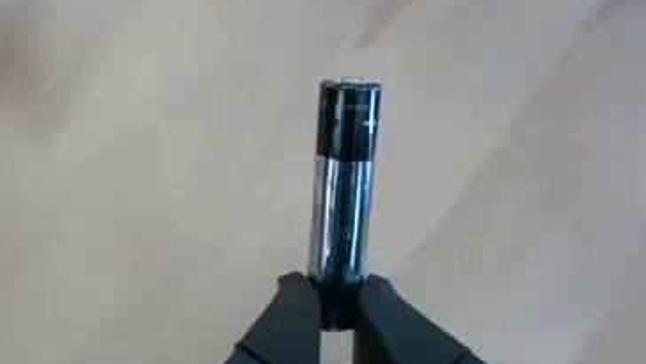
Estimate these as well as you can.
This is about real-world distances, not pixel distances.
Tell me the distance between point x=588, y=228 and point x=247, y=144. 93 mm
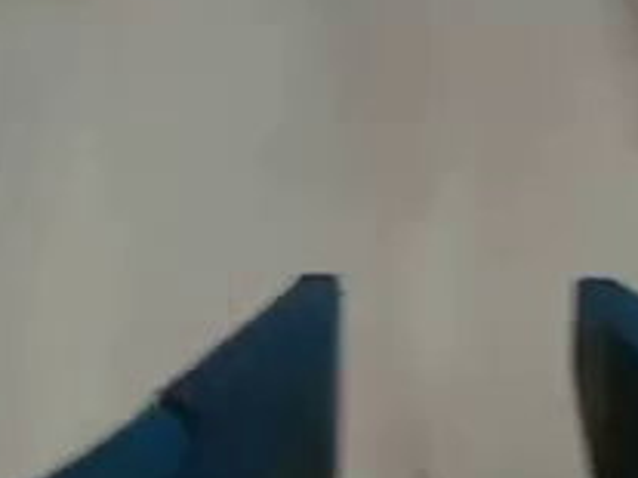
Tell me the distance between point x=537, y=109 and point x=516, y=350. 45 mm
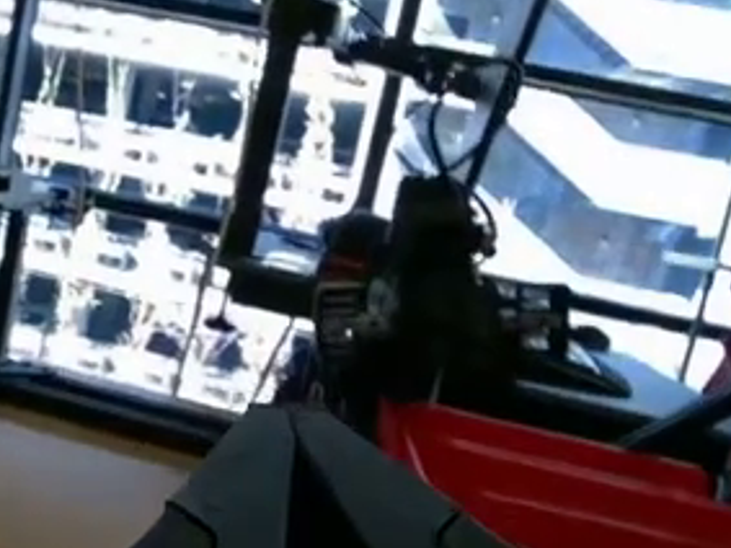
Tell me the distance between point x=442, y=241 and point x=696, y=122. 2786 mm
